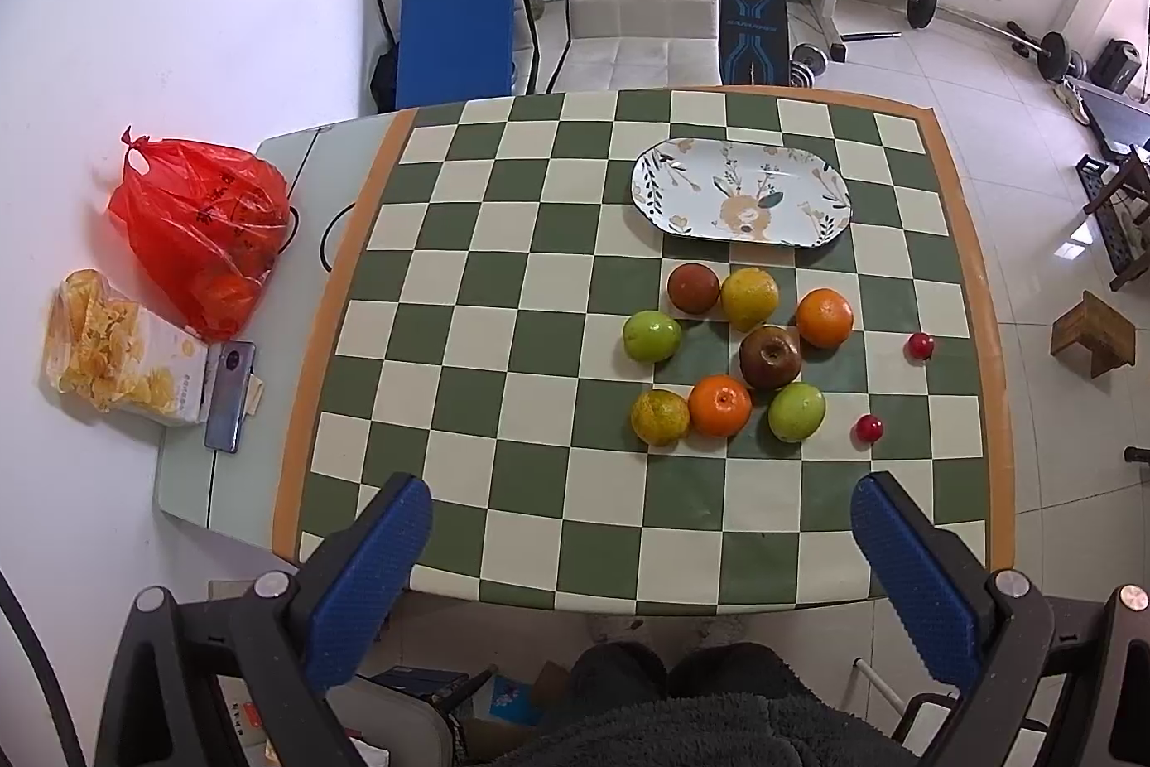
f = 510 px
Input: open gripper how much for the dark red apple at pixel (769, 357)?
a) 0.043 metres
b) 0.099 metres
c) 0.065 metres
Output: c) 0.065 metres
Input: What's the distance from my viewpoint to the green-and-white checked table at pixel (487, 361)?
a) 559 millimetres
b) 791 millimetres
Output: a) 559 millimetres
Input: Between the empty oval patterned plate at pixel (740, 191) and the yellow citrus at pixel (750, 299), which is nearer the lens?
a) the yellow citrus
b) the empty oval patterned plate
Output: a) the yellow citrus
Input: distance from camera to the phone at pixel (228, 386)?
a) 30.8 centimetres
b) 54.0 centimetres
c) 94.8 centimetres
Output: b) 54.0 centimetres
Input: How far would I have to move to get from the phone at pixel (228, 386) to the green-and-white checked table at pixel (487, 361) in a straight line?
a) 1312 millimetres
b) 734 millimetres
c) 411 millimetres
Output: c) 411 millimetres
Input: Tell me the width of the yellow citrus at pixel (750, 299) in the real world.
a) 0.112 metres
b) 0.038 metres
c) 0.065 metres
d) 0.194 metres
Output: c) 0.065 metres
